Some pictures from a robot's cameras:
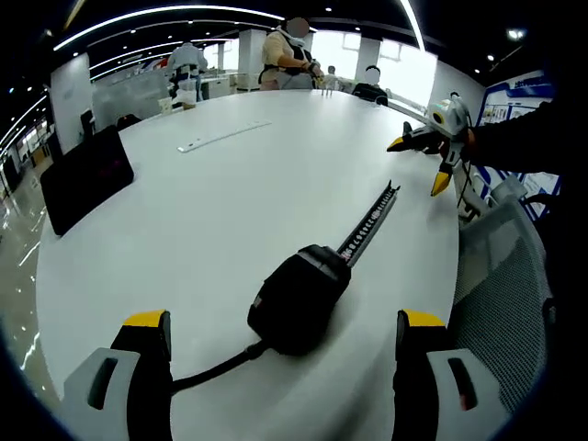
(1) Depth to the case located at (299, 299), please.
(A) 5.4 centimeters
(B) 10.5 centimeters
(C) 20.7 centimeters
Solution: (B) 10.5 centimeters
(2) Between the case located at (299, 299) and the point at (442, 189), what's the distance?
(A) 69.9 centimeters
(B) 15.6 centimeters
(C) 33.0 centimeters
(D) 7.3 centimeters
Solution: (C) 33.0 centimeters
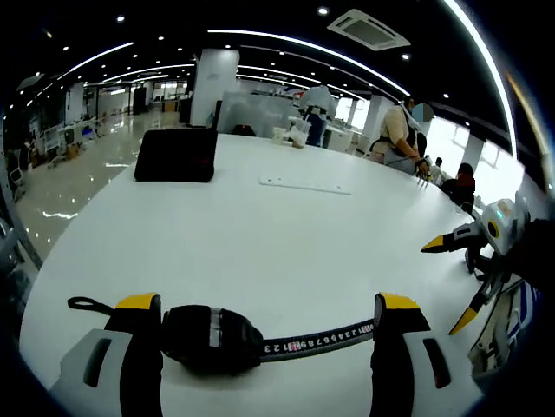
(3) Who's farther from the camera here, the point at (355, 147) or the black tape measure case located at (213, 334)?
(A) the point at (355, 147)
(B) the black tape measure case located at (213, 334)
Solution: (A) the point at (355, 147)
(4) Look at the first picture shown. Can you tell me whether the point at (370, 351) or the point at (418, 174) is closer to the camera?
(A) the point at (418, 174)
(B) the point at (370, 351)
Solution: (B) the point at (370, 351)
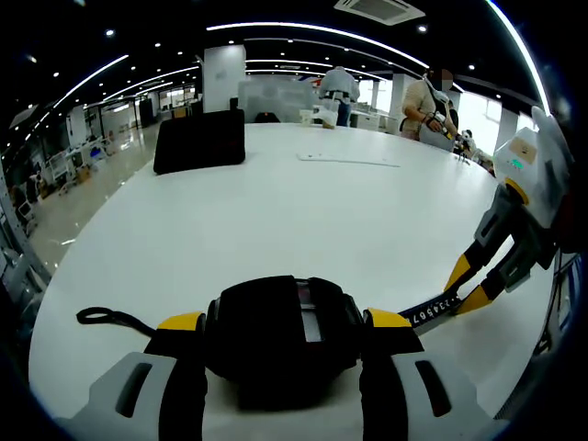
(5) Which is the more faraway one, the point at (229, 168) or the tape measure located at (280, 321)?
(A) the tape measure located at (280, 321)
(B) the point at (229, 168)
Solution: (B) the point at (229, 168)
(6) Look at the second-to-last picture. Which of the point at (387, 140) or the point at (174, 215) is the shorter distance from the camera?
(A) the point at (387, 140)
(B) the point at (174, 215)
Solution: (B) the point at (174, 215)
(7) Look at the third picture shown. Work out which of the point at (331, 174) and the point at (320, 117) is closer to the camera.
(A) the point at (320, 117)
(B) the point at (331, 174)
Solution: (B) the point at (331, 174)
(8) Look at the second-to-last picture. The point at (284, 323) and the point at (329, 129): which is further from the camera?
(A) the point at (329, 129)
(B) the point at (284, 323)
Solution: (A) the point at (329, 129)
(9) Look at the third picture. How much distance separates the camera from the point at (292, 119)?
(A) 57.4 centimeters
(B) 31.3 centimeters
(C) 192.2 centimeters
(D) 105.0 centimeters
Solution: (D) 105.0 centimeters
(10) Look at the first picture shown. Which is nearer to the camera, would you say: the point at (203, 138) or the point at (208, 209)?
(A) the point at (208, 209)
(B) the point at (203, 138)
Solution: (A) the point at (208, 209)
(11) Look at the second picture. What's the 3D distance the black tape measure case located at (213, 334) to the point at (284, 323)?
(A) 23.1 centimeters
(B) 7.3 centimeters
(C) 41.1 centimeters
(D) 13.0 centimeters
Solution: (D) 13.0 centimeters
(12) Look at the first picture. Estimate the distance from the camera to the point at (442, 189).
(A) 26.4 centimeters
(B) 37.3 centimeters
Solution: (A) 26.4 centimeters
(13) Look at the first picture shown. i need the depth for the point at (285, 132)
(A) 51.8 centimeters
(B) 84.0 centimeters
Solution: (A) 51.8 centimeters
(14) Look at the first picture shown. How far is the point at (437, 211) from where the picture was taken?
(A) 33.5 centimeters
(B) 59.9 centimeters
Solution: (A) 33.5 centimeters
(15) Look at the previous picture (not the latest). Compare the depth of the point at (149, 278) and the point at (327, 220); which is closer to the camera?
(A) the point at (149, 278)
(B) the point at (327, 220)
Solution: (A) the point at (149, 278)
